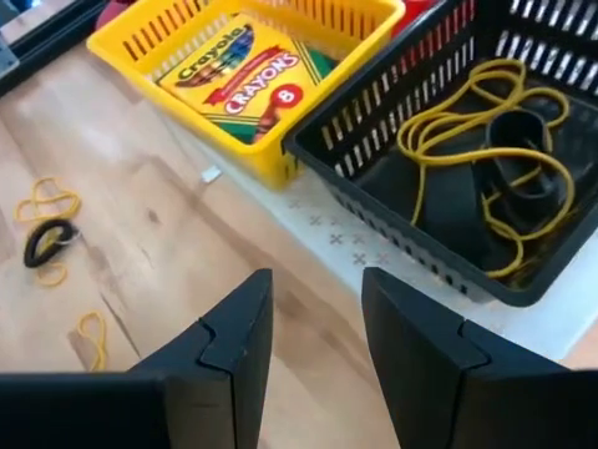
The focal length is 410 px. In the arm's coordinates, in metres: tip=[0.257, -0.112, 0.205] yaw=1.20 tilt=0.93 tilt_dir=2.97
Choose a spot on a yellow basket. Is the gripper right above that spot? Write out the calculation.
Yellow basket: pixel (178, 30)
Where the gripper would land: (381, 402)
Offset right in the image ≈ -0.095 m
Offset up in the image ≈ 0.206 m
Image right, in the arm's axes = (cos(yaw), sin(yaw)) = (cos(1.20), sin(1.20)) = (0.362, 0.932)
Image up, in the arm's axes = (-sin(yaw), cos(yaw)) = (-0.932, 0.362)
Move = offset right × image right + offset up × image up = -0.095 × (0.362, 0.932) + 0.206 × (-0.932, 0.362) = (-0.226, -0.014) m
New position = tip + move = (0.257, -0.112) + (-0.226, -0.014) = (0.031, -0.126) m
Length of the move = √((-0.226)² + (-0.014)²) = 0.226 m
Lined up (within 0.02 m)? 0.226 ≥ 0.02, so no
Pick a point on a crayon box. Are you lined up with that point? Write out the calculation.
Crayon box: pixel (246, 69)
Where the gripper would land: (381, 402)
Offset right in the image ≈ -0.047 m
Offset up in the image ≈ 0.156 m
Image right, in the arm's axes = (cos(yaw), sin(yaw)) = (cos(1.20), sin(1.20)) = (0.362, 0.932)
Image up, in the arm's axes = (-sin(yaw), cos(yaw)) = (-0.932, 0.362)
Move = offset right × image right + offset up × image up = -0.047 × (0.362, 0.932) + 0.156 × (-0.932, 0.362) = (-0.162, 0.013) m
New position = tip + move = (0.257, -0.112) + (-0.162, 0.013) = (0.095, -0.099) m
Length of the move = √((-0.162)² + 0.013²) = 0.163 m
Lined up (within 0.02 m)? 0.163 ≥ 0.02, so no
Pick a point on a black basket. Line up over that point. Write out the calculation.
Black basket: pixel (589, 75)
Where the gripper would land: (381, 402)
Offset right in the image ≈ 0.130 m
Offset up in the image ≈ 0.131 m
Image right, in the arm's axes = (cos(yaw), sin(yaw)) = (cos(1.20), sin(1.20)) = (0.362, 0.932)
Image up, in the arm's axes = (-sin(yaw), cos(yaw)) = (-0.932, 0.362)
Move = offset right × image right + offset up × image up = 0.130 × (0.362, 0.932) + 0.131 × (-0.932, 0.362) = (-0.075, 0.169) m
New position = tip + move = (0.257, -0.112) + (-0.075, 0.169) = (0.182, 0.057) m
Length of the move = √((-0.075)² + 0.169²) = 0.185 m
Lined up before moving (within 0.02 m)? 0.185 ≥ 0.02, so no
